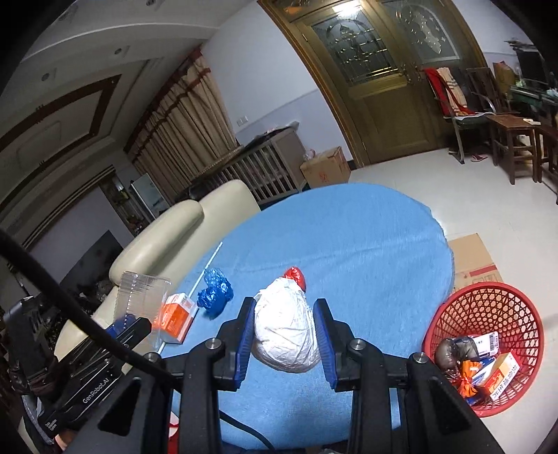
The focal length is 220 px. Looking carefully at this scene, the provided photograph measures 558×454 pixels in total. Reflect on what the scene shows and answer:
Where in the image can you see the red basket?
[488,314]

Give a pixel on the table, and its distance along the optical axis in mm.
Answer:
(360,279), 382 mm

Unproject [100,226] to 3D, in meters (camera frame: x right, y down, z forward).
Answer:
(-3.663, -0.403, 3.146)

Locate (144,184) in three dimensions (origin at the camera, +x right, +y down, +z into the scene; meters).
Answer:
(-2.917, -1.303, 3.732)

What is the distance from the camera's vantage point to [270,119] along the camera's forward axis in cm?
249.5

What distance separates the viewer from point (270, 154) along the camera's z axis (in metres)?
2.144

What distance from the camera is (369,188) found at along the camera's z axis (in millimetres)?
646

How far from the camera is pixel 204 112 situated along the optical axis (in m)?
2.624

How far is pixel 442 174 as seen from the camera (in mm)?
1504

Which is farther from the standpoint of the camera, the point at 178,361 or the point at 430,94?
the point at 430,94

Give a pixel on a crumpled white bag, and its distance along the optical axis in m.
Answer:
(286, 332), 0.106 m

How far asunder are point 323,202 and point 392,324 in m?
0.526

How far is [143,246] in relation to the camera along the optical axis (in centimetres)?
72.0

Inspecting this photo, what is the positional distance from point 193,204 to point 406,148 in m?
2.477

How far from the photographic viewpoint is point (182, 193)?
364.5 cm

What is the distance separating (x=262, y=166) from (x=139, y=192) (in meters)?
3.062

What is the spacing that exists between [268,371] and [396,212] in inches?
18.02

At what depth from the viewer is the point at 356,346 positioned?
76mm

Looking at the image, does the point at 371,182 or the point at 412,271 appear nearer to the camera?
the point at 412,271

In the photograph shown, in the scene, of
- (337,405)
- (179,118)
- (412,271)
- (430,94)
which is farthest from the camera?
(179,118)

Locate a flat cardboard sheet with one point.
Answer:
(471, 258)
